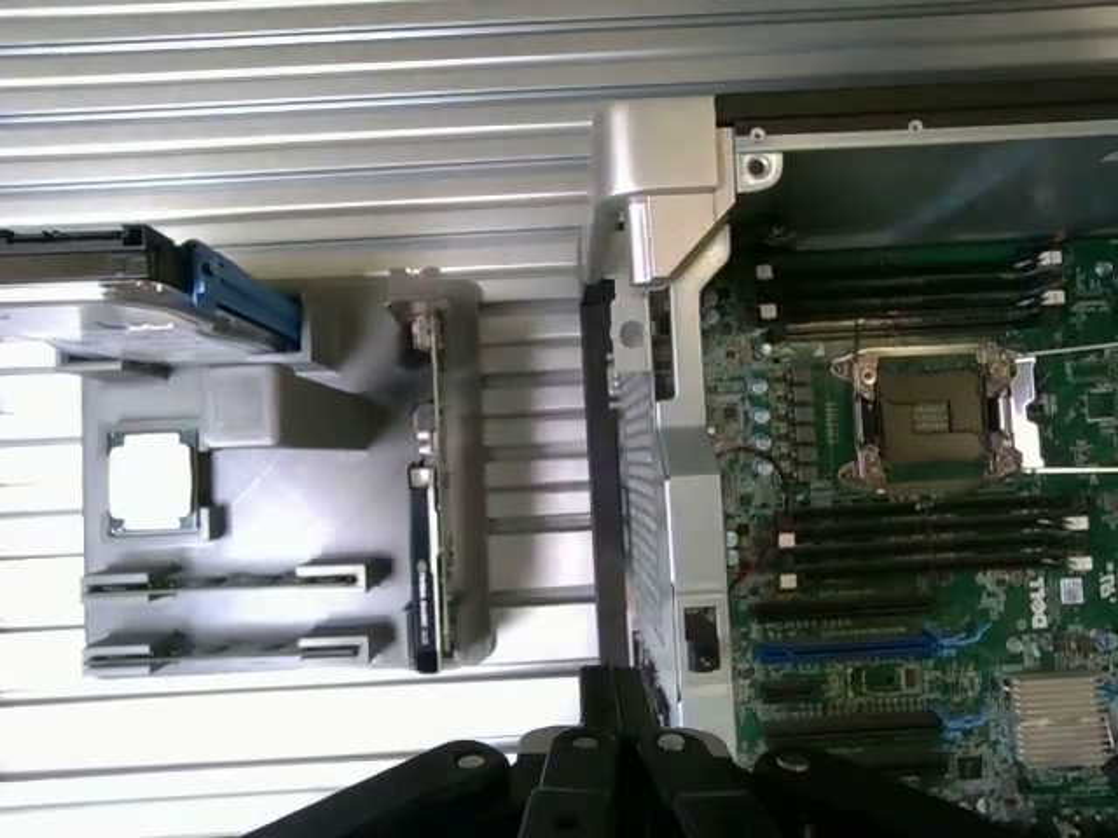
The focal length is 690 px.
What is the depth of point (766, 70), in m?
0.382
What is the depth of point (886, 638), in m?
0.355
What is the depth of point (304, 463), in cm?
37.1
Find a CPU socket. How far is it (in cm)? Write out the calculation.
Position in the image: (937, 409)
Opposite edges: (855, 422), (1024, 411)
Apparent size = sqrt((1024 - 855)**2 + (422 - 411)**2) = 169 px
True size ~ 8.6 cm
Depth = focal length * true size / apparent size = 690 * 8.6 / 169 = 35.1 cm
